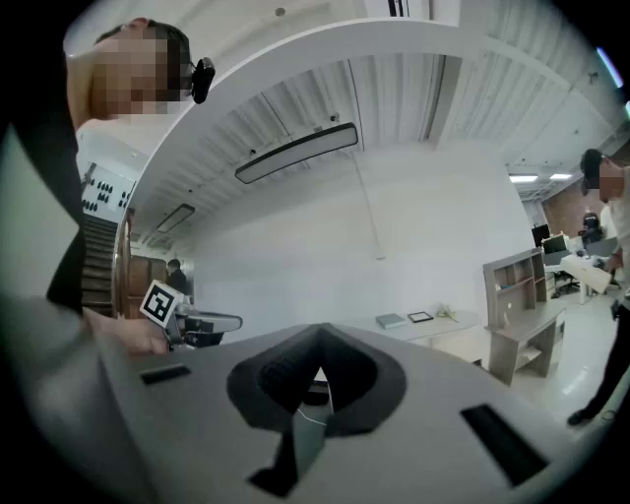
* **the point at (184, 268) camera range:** 2.51m
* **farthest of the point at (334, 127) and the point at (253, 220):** The point at (253, 220)
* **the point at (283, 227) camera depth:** 1.79m
